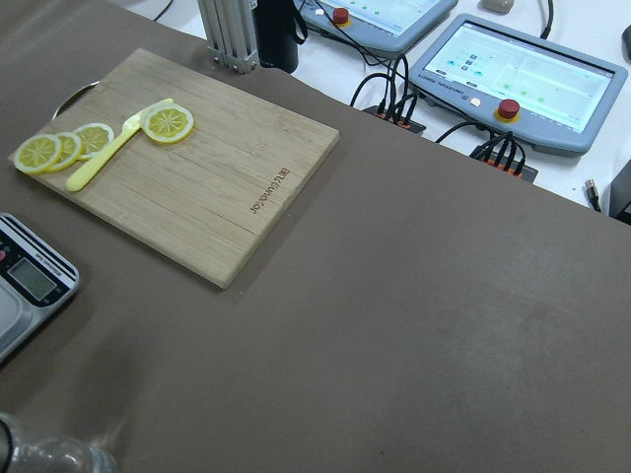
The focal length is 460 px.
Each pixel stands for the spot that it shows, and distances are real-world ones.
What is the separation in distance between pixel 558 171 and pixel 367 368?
0.432 metres

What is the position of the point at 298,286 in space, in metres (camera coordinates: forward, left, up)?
(0.467, 0.019, -0.053)

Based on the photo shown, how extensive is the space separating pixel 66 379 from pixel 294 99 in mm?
416

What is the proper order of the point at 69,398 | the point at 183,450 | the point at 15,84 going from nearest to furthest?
1. the point at 183,450
2. the point at 69,398
3. the point at 15,84

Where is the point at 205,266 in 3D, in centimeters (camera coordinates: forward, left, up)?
(46.4, 11.3, -3.2)

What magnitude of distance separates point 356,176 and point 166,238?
226 mm

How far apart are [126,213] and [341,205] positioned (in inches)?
9.37

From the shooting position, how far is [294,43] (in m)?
0.742

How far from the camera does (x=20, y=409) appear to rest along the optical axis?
1.348ft

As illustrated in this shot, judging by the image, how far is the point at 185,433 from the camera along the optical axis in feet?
1.301

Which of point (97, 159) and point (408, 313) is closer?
point (408, 313)

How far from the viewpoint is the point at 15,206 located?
530 mm

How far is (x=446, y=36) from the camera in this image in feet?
2.582

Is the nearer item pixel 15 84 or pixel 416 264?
pixel 416 264

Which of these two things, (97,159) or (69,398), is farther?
(97,159)

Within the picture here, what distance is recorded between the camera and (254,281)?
472 mm

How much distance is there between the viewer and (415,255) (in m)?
0.482

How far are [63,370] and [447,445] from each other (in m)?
0.355

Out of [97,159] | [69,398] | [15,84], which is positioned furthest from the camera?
[15,84]

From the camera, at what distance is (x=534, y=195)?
517 millimetres

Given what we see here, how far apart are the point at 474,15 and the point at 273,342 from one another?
736 millimetres

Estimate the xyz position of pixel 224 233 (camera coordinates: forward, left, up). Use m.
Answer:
(0.484, 0.098, 0.002)

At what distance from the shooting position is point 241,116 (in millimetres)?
572
